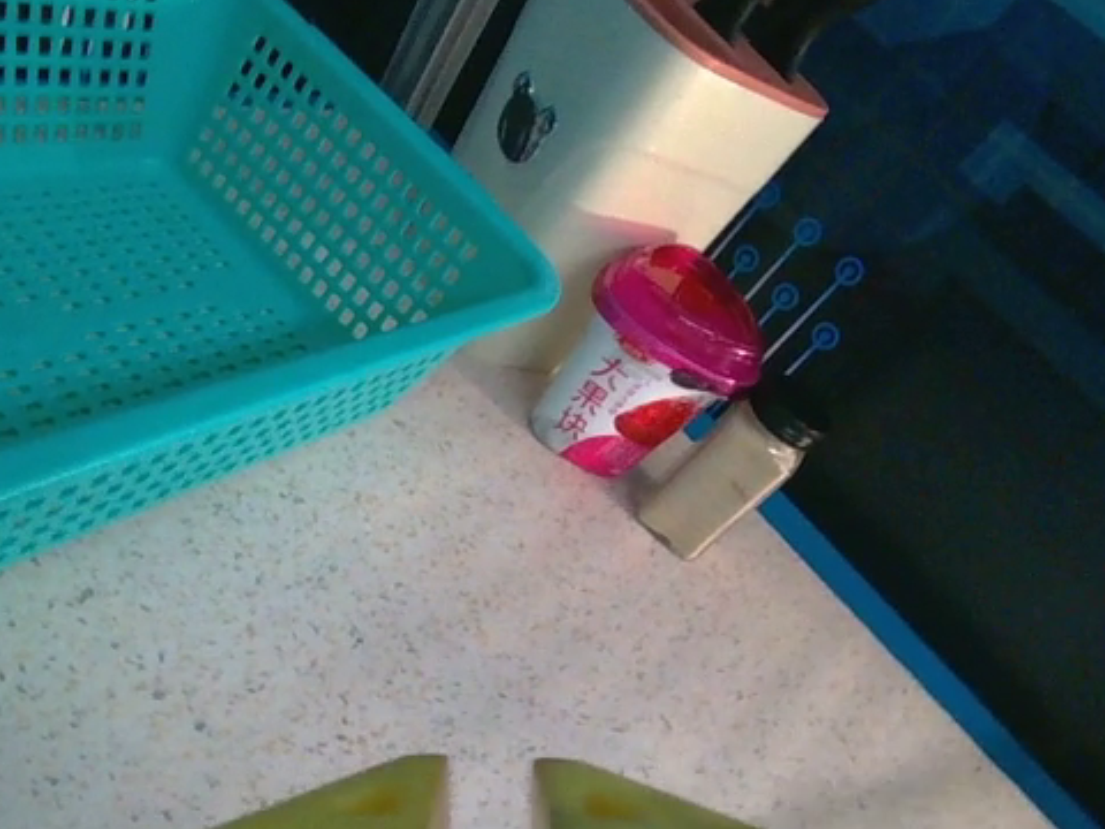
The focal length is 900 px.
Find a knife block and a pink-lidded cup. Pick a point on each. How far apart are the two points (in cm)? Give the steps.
Knife block: pixel (622, 132), depth ≈ 42.1 cm
Pink-lidded cup: pixel (673, 341), depth ≈ 42.9 cm
Difference across the image ≈ 10.1 cm
Depth difference = 42.9 - 42.1 = 0.8 cm
Total distance = sqrt(difference across the image^2 + depth difference^2) = sqrt(10.1^2 + 0.8^2) = 10.1 cm
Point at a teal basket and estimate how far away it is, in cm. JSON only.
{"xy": [95, 238], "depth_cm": 42.1}
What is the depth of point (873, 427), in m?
0.57
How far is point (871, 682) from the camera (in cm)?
51.2
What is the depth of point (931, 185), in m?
0.52
